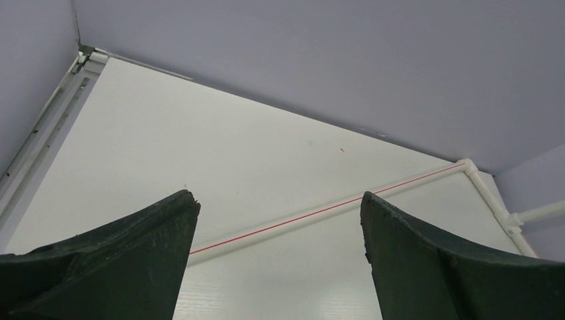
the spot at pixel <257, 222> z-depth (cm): 51.6
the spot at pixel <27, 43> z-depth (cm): 40.8
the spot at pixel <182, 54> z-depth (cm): 58.5
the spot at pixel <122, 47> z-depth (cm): 57.4
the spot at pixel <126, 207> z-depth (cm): 44.4
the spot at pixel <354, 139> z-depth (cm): 73.2
